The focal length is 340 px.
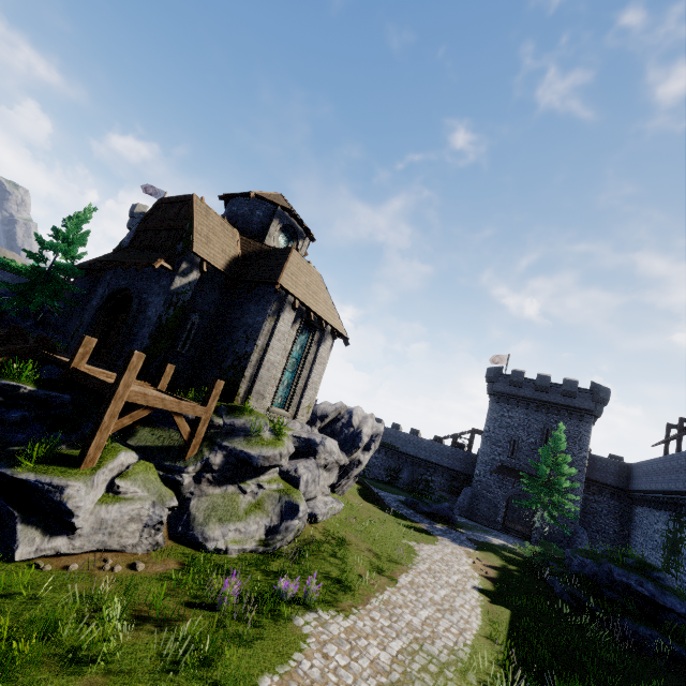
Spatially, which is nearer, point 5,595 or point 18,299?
point 5,595

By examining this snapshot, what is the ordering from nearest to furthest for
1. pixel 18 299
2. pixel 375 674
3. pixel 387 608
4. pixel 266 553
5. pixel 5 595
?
pixel 5 595 < pixel 375 674 < pixel 387 608 < pixel 266 553 < pixel 18 299

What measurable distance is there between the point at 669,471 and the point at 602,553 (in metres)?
8.84

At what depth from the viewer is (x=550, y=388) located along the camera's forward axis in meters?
37.4

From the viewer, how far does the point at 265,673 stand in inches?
260

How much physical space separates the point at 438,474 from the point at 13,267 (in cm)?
4479

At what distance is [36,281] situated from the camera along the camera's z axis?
73.9 feet

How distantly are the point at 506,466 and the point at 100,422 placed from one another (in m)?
38.7

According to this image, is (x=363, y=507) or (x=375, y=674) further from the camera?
(x=363, y=507)

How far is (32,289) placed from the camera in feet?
73.5

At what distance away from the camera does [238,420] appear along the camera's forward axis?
13.1 metres

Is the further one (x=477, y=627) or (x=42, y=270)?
(x=42, y=270)

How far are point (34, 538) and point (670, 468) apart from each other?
34175 millimetres

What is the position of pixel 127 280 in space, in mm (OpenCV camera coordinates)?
(-10537, -3059, 16734)

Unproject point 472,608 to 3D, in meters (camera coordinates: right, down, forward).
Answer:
(4.96, 10.19, 13.18)

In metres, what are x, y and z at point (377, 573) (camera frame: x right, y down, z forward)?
(1.33, 8.84, 13.12)

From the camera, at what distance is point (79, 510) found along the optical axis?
822cm

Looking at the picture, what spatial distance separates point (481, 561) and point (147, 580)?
19.6 metres

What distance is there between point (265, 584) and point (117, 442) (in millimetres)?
5957

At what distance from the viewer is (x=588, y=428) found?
35094 mm

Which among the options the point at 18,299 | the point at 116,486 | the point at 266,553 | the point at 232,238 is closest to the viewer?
the point at 116,486

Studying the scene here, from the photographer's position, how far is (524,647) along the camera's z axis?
455 inches

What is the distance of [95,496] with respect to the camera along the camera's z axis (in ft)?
28.9
